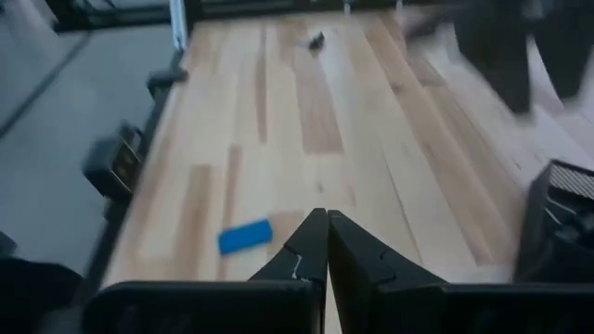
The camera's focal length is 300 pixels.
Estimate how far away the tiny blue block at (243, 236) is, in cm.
26.7
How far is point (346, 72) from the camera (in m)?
0.461
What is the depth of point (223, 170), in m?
0.339
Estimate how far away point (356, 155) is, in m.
0.344
